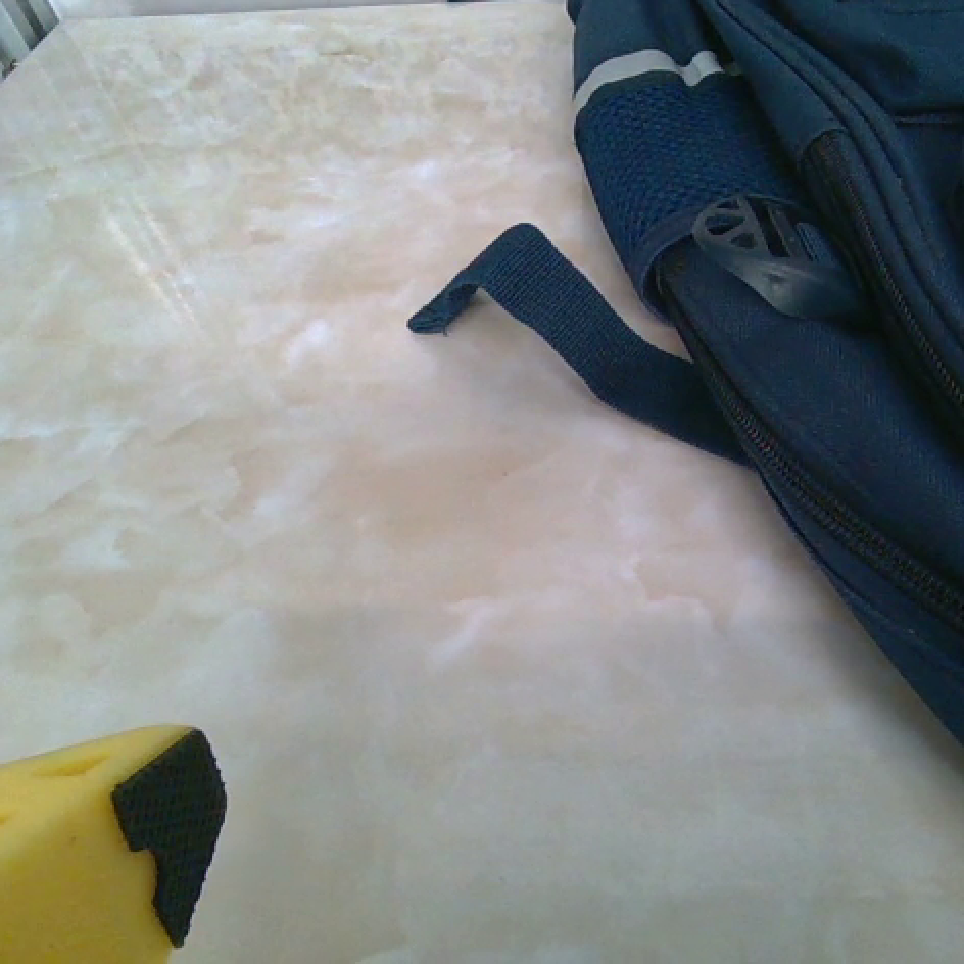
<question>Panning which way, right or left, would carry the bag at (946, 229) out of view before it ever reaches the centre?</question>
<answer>left</answer>
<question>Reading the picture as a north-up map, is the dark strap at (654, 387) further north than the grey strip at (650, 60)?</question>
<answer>no</answer>
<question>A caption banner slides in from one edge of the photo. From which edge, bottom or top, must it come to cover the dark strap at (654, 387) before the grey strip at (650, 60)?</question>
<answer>bottom</answer>
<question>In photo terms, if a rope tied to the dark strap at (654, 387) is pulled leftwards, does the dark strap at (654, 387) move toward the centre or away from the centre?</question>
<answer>toward the centre</answer>
